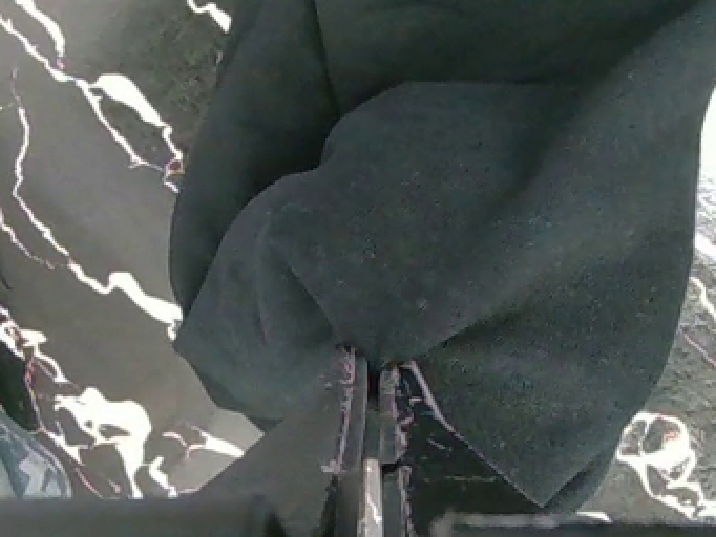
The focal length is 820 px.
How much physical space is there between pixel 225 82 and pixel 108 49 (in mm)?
44

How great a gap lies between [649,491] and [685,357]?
5.6 centimetres

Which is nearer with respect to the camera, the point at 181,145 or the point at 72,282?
the point at 181,145

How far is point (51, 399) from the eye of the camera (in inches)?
13.15

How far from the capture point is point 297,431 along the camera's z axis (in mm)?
103

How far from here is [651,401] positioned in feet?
0.965

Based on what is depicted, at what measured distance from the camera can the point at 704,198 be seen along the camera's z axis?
0.270 metres

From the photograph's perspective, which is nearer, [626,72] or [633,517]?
[626,72]

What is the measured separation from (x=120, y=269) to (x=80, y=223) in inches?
0.88

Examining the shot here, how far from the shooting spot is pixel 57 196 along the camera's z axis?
307mm

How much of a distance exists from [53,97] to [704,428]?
264 millimetres

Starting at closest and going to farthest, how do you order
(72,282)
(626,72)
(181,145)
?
(626,72)
(181,145)
(72,282)

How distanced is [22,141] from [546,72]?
18.9cm

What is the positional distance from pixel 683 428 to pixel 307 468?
0.243 m

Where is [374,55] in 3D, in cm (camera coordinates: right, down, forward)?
(0.6, -7.1, 27.3)

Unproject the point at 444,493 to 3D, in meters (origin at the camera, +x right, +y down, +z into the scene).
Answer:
(0.009, 0.023, 0.083)

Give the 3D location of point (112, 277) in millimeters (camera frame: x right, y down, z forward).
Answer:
(-93, 4, 313)

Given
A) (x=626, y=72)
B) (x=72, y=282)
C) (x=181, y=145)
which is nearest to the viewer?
(x=626, y=72)

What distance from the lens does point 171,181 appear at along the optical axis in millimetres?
298

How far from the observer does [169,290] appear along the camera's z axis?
31.1 centimetres

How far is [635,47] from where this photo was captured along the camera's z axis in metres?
0.252

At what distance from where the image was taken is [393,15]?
0.267 m
